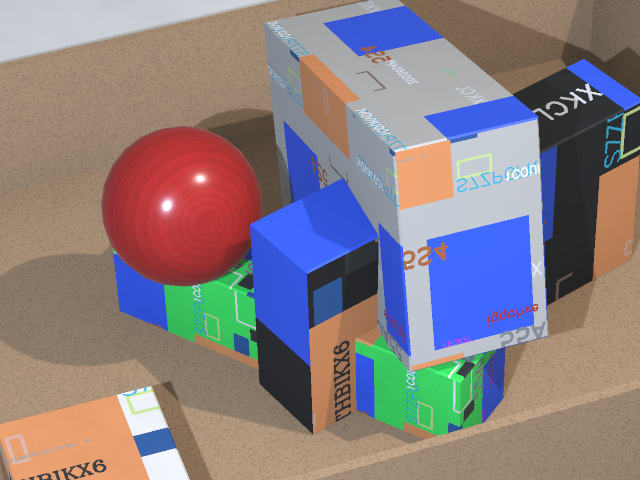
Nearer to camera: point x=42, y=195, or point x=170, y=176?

point x=170, y=176

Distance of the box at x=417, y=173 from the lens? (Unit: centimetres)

90.6

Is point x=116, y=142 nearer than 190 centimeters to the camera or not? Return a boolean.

True

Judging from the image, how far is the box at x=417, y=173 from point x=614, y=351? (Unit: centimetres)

16.5

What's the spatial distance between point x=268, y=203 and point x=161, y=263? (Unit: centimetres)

15.1

